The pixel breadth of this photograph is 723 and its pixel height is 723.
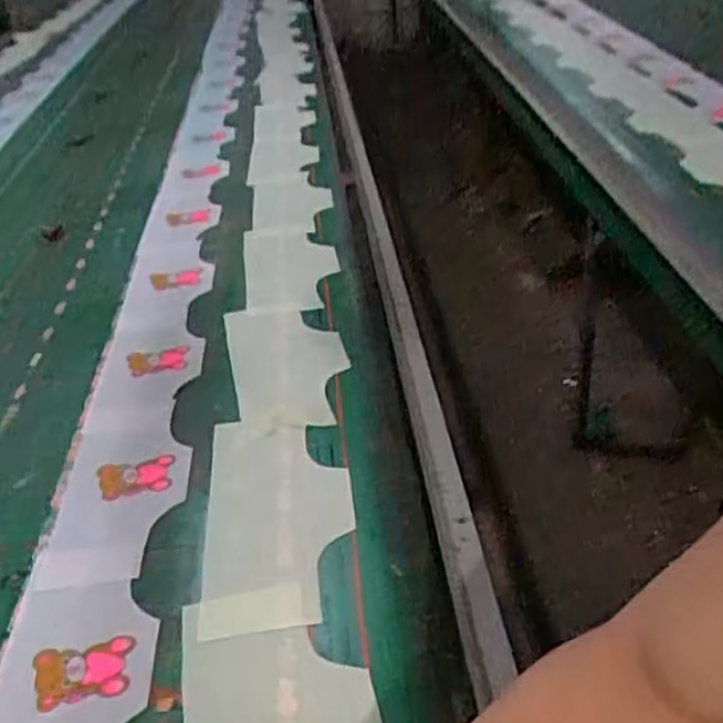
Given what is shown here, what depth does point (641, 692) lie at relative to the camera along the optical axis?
399 mm

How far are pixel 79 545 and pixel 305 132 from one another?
1.320 metres

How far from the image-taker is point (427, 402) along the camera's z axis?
97.3 cm

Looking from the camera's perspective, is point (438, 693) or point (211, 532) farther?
point (211, 532)

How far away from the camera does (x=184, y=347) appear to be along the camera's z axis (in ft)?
3.437

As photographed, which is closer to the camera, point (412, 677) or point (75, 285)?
point (412, 677)

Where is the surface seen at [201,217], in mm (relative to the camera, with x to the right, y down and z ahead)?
(-285, -258, 1358)

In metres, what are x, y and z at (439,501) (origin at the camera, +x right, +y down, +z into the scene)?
(0.085, 0.152, 0.827)

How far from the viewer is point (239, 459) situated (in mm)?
860

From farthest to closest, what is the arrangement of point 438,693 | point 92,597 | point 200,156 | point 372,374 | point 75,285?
point 200,156
point 75,285
point 372,374
point 92,597
point 438,693

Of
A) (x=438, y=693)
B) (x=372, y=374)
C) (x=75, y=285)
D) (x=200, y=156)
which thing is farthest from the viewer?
(x=200, y=156)

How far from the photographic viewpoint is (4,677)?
658mm

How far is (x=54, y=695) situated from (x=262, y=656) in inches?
6.89

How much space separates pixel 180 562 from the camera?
0.750m

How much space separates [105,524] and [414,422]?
1.225 feet

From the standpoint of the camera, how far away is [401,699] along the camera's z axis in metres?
0.634

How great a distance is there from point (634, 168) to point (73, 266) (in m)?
1.070

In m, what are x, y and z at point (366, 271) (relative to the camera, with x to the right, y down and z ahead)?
(0.007, -0.134, 1.135)

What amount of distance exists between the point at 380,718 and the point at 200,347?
1.973 feet

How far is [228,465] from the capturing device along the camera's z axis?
85.5 centimetres

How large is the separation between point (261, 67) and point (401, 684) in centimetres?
206.6

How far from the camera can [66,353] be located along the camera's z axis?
104.7cm
